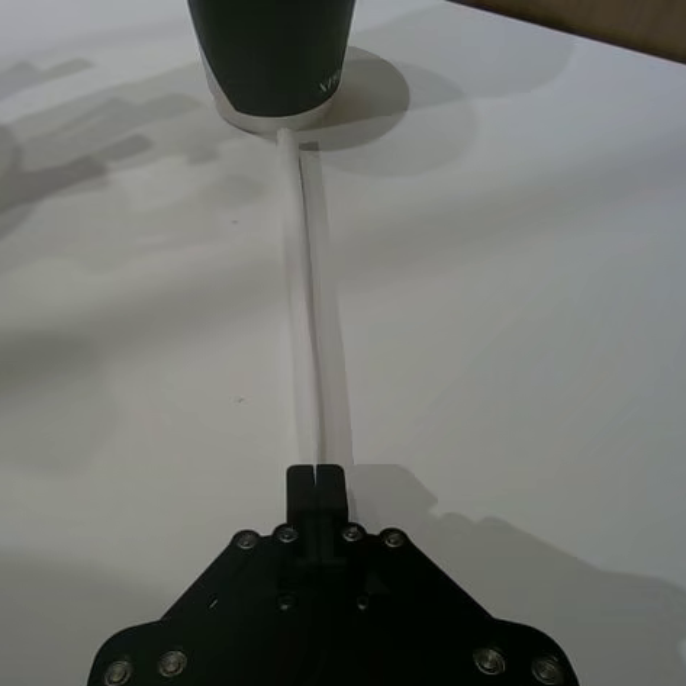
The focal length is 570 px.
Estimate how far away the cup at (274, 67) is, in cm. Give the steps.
True span ≈ 6.3 cm
Endpoints: (205, 67), (343, 67)
Apparent span = 343 - 205 = 138 px
Depth = focal length * true span / apparent span = 570 * 6.3 / 138 = 26.0 cm
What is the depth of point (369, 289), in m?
0.227
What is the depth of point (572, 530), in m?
0.175
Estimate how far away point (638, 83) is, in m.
0.295
